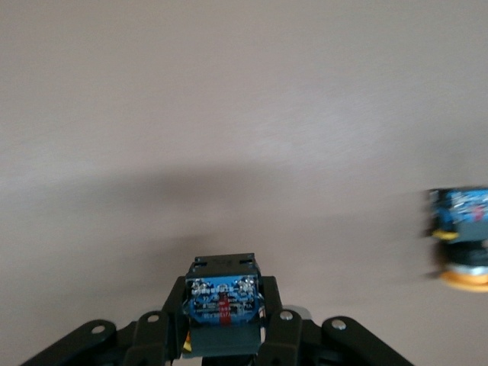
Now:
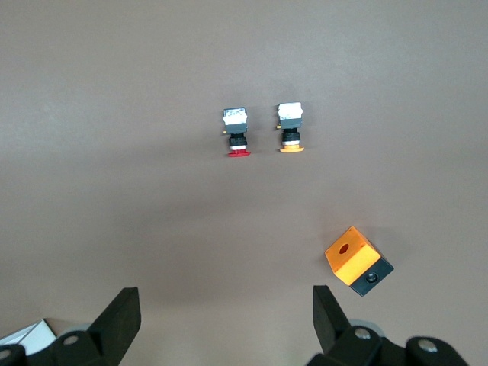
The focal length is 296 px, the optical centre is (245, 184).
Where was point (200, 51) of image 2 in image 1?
[287, 87]
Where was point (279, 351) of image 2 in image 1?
out of view
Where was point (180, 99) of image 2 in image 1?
[240, 176]
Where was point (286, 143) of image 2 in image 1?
[462, 270]
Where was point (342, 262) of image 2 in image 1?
out of view
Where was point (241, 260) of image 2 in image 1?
out of view
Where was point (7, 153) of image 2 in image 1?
out of view
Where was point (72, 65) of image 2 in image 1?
[30, 108]
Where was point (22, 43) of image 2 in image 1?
out of view
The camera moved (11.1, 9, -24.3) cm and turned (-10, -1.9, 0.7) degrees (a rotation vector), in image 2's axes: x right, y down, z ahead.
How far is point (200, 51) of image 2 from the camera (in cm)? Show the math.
Match in image 1: (287, 87)
Lens distortion: small
With the camera's turn undone = (287, 87) rotated by (10, 1.9, -0.7) degrees = (299, 24)
Parallax in x = 299 - 200 = 99 px
Pixels from centre = 299 - 245 = 54 px
Depth = (focal length · move right - pixels from centre · move ahead) / parallax = (296 · 11.1 - 54 · (-24.3)) / 99 = (3285.6 - (-1312.2)) / 99 = 4597.8 / 99 = 46.4 cm
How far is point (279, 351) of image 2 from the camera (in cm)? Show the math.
Match in image 1: out of view, so can't triangulate
Depth by eye ≈ 60.7 cm
